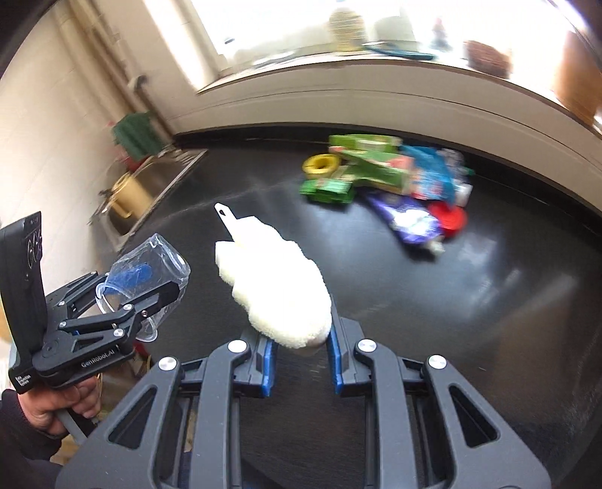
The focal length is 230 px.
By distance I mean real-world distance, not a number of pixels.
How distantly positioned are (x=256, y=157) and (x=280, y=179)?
12.4 centimetres

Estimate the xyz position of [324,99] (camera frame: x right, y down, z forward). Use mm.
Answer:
(39, -272, 362)

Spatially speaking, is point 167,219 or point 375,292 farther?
point 167,219

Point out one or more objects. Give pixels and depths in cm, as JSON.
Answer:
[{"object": "fluffy white duster", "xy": [276, 287], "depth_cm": 8.1}]

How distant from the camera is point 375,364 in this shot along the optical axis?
64 millimetres

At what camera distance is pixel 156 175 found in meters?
0.666

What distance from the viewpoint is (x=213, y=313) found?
0.290m

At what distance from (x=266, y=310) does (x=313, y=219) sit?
262 mm

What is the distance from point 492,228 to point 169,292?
1.235 ft

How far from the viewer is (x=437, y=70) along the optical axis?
20.8cm

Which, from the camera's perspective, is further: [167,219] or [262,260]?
[167,219]

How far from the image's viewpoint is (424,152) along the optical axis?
283mm

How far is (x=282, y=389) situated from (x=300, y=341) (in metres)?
0.186

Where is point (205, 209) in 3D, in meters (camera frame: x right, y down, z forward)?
(-0.194, -0.075, 0.427)

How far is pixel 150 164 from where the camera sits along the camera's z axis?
30.51 inches

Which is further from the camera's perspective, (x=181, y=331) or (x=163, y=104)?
(x=163, y=104)

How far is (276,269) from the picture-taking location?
0.086 m

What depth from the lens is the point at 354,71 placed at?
283 millimetres
